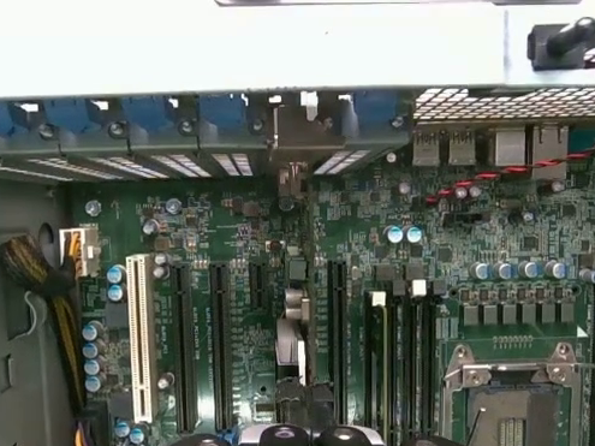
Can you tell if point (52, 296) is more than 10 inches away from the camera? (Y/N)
N

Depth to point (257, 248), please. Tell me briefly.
It's roughly 9.8 inches from the lens.

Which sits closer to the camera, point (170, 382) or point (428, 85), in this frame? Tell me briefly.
That would be point (428, 85).

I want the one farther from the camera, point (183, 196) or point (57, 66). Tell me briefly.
I think point (183, 196).

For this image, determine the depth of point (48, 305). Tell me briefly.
About 8.8 inches.

